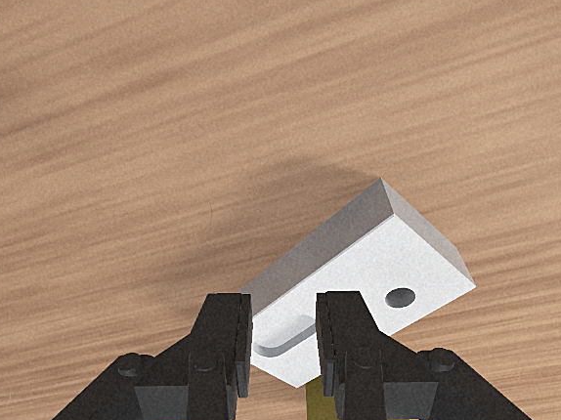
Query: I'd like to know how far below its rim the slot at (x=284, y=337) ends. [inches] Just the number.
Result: 0.2
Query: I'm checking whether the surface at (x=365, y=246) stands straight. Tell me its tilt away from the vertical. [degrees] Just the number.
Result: 90
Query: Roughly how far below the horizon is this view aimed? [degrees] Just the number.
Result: 54
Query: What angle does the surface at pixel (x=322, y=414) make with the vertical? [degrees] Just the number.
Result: 0
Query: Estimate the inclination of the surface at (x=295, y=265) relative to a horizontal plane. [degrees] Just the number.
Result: 90
